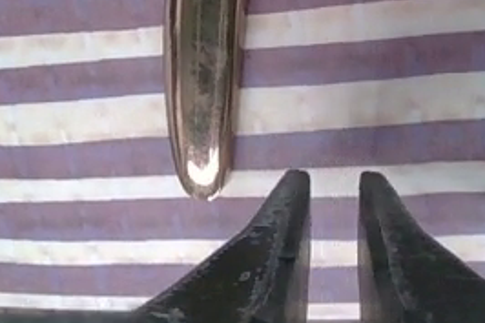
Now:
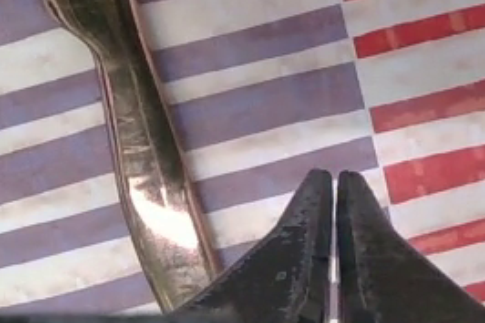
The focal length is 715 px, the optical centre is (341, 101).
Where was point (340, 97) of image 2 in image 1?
out of view
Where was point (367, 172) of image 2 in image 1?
out of view
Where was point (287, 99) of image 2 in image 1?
out of view
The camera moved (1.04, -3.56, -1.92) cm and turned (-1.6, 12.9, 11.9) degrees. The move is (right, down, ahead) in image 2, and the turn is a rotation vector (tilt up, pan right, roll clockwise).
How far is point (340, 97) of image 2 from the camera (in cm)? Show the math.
Same point in image 1: out of view, so can't triangulate
Depth by eye: about 16.2 cm
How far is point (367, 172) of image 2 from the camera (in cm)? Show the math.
Same point in image 1: out of view, so can't triangulate
Depth by eye: about 17.0 cm
